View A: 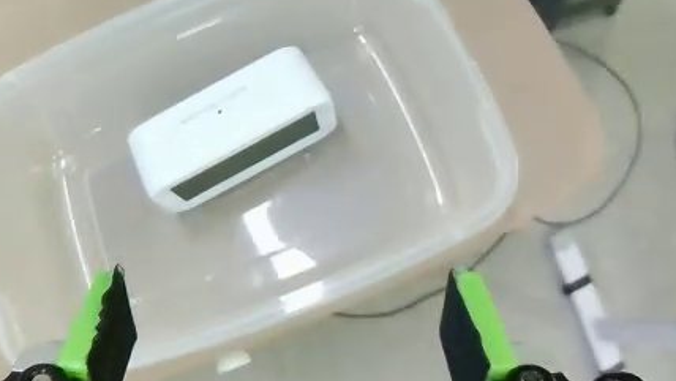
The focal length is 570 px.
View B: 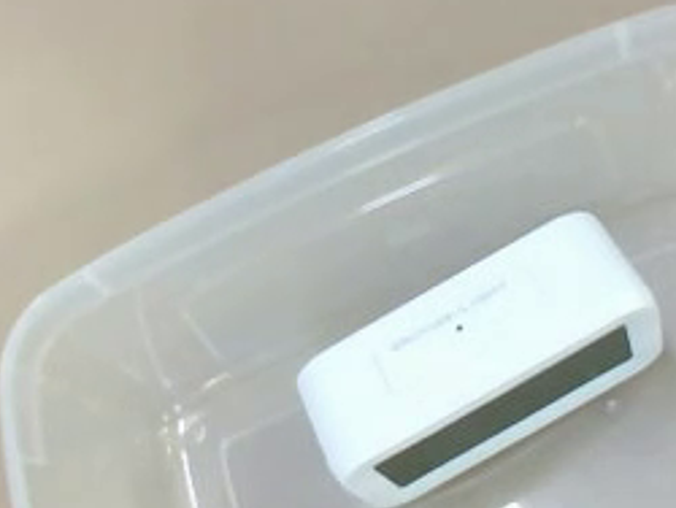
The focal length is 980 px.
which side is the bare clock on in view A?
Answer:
Left.
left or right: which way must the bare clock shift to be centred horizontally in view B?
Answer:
Left.
